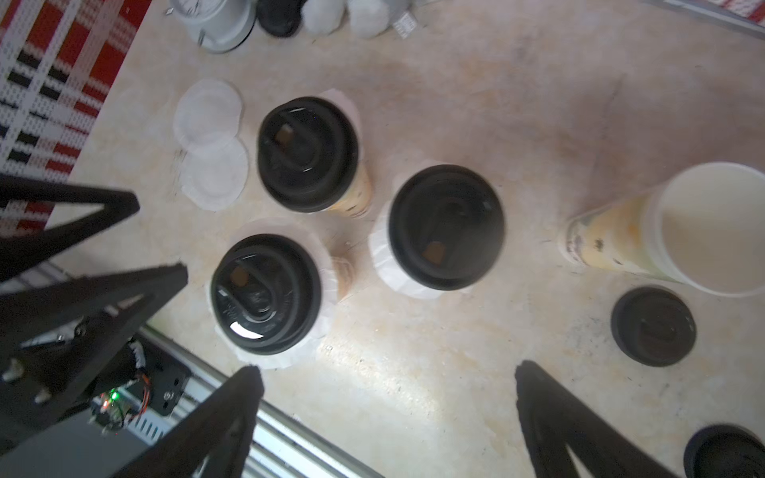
Query: If I exchange the positions of the cup and the black lid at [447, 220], which way does the cup travel in this photo, left or right?
Result: Left
Query: To centre the cup in the photo, should the camera be panned left or right?
Result: Right
